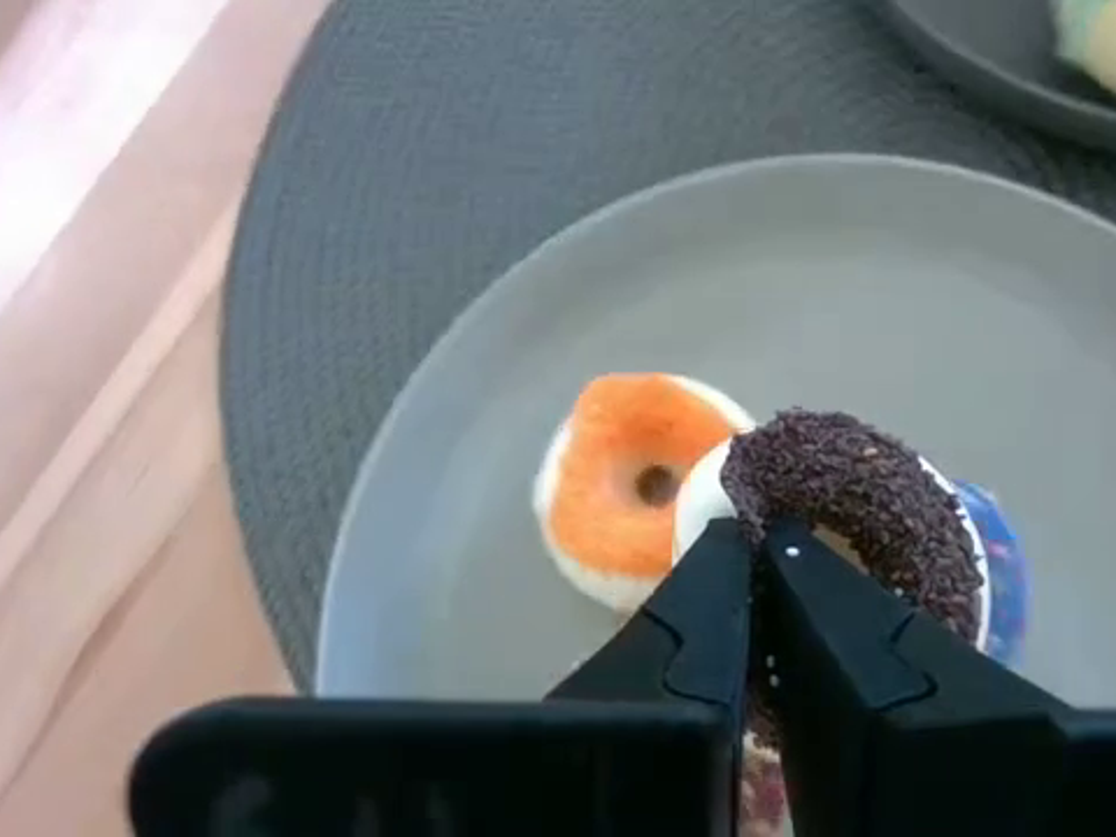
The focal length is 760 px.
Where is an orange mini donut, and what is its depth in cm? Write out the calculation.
Position in the image: (645, 421)
Endpoints: (570, 577), (683, 377)
Span in pixels = sqrt((683 - 570)^2 + (577 - 377)^2) = 230 px
Real span ≈ 4.7 cm
Depth = focal length * real span / span in pixels = 760 * 4.7 / 230 = 15.5 cm
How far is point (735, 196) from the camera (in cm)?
17.5
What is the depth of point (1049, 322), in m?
0.169
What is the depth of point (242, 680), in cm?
18.2
